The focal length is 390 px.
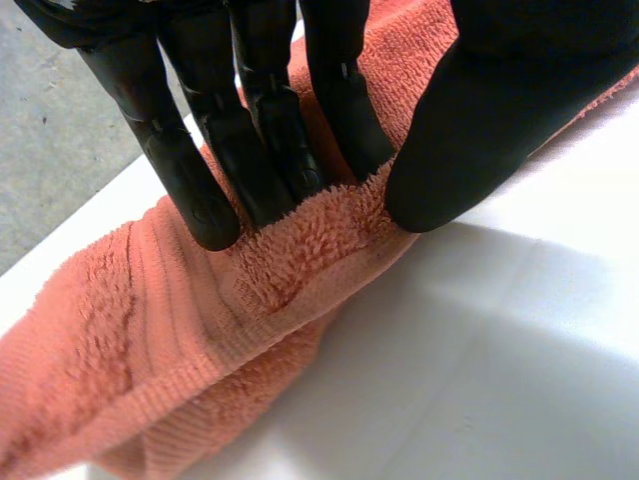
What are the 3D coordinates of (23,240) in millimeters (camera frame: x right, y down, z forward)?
(-368, -4, 481)

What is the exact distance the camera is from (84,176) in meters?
0.51

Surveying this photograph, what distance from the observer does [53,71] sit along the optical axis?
0.46m

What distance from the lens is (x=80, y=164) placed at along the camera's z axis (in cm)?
50.0

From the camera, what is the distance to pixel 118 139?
1.704 ft

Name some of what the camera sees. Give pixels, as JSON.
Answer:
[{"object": "towel", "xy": [150, 330]}]

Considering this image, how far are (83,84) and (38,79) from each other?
4.6cm

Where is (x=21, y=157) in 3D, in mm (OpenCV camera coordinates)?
(-357, -103, 463)

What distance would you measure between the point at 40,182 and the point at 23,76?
0.399 feet

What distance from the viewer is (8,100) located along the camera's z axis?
1.465 feet

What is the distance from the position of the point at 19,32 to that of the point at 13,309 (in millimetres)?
313

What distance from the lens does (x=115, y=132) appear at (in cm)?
51.5

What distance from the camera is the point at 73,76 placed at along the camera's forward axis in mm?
476

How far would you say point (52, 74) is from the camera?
18.29 inches
